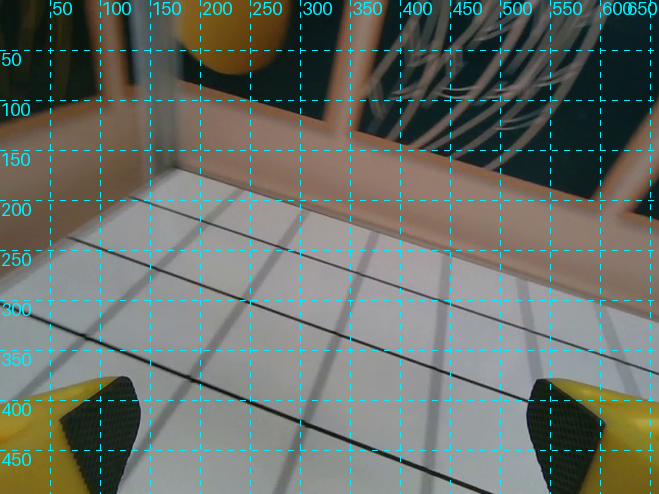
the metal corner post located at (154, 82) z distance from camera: 54.1 centimetres
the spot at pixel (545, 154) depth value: 48.1 centimetres
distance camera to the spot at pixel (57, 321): 34.7 centimetres
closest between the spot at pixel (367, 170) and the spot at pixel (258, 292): The spot at pixel (258, 292)
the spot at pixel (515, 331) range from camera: 44.6 centimetres
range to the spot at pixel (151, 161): 59.8 centimetres
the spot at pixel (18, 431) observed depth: 6.7 centimetres
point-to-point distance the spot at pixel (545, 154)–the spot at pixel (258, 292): 37.0 centimetres
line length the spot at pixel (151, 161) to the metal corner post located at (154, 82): 11.2 centimetres
